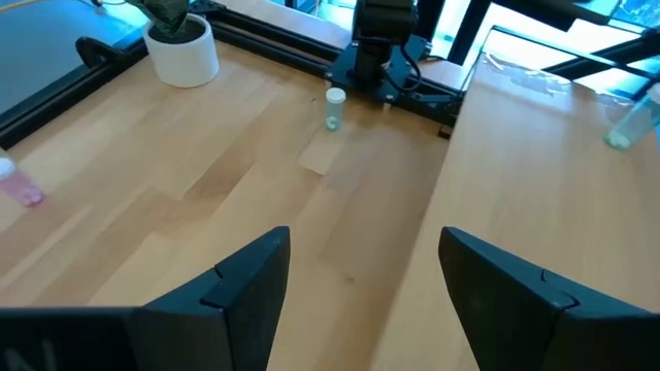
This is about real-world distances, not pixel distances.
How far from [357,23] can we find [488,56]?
0.183 meters

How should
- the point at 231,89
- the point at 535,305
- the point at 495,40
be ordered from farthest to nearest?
the point at 231,89, the point at 495,40, the point at 535,305

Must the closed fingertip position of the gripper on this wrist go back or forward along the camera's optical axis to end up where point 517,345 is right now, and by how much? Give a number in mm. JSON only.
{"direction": "back", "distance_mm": 43}

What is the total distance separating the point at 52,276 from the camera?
34.8 cm

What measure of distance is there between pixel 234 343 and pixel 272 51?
0.606m

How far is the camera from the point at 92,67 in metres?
0.536

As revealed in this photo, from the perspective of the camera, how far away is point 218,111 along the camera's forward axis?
0.514 meters

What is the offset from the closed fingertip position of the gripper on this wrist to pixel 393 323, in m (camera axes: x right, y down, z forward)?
(0.029, 0.068, 0.106)

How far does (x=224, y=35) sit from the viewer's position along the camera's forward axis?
615 millimetres

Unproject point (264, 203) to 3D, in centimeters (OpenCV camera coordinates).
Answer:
(-8.7, 1.9, 42.7)

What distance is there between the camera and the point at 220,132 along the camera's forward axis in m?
0.491

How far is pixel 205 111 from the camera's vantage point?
0.512 metres

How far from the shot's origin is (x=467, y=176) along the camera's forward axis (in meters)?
0.293

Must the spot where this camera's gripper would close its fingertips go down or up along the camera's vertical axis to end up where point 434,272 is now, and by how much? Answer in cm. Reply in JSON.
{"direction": "down", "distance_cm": 4.1}

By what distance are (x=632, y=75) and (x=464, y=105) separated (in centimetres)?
21.4

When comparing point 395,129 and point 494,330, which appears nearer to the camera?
point 494,330

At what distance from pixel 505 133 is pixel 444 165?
86 millimetres

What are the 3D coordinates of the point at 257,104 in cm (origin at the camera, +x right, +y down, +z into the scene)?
(-12.1, -13.4, 53.2)

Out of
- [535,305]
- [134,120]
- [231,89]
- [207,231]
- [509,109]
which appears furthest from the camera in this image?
[231,89]

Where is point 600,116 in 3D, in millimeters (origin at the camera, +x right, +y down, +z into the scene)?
(292, -79, 361)

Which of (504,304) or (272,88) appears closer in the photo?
(504,304)

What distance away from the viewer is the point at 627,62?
375mm

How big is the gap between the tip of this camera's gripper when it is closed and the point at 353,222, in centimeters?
31.6

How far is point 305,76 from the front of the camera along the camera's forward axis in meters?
0.585

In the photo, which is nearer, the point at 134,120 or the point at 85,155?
the point at 85,155

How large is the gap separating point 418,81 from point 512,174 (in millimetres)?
296

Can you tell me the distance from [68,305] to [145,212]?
11.9 cm
